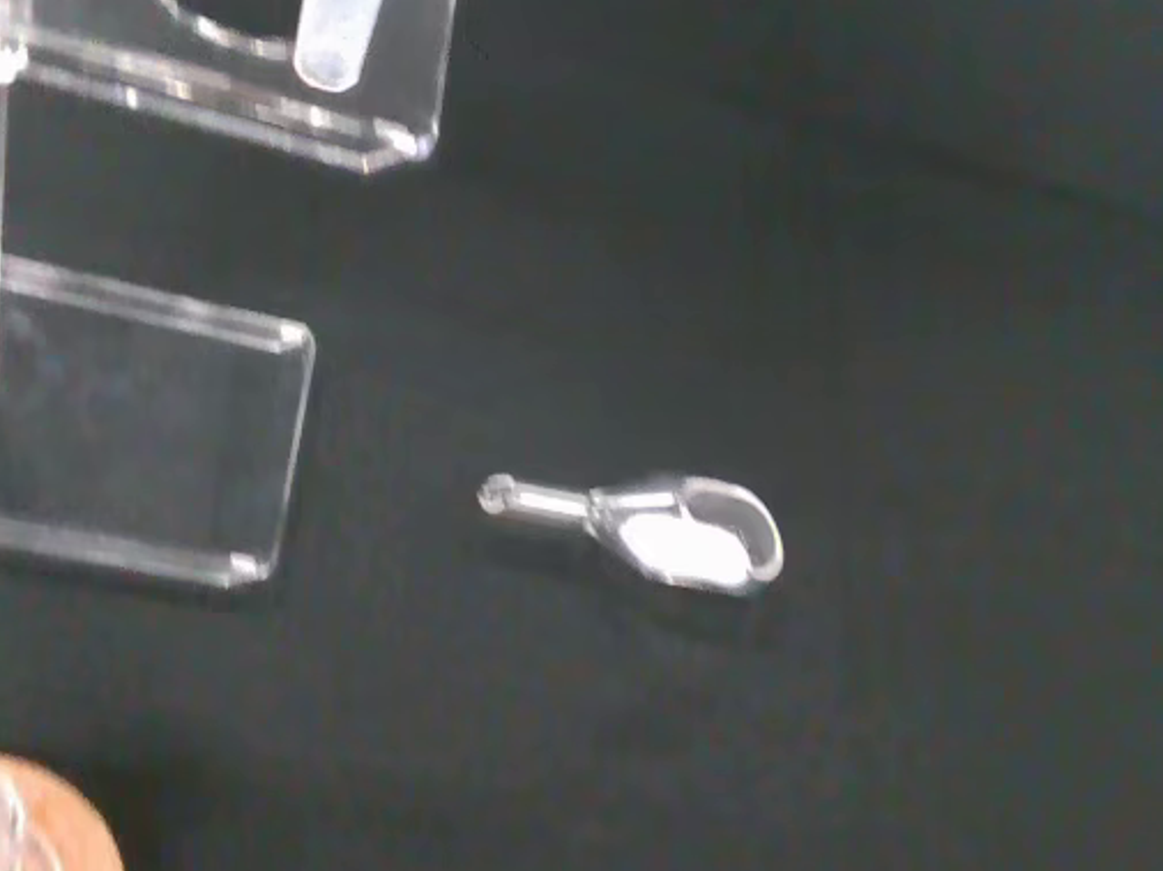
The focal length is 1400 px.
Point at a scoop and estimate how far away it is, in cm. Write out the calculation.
Location: (687, 531)
Opposite edges: (480, 500), (781, 546)
Apparent size = √((781 - 480)² + (546 - 500)²) = 304 px
Physical size ≈ 10.6 cm
Distance = focal length × physical size / apparent size = 1400 × 10.6 / 304 = 48.8 cm
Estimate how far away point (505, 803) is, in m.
0.415
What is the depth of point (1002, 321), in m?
0.613
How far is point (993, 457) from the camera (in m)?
0.566
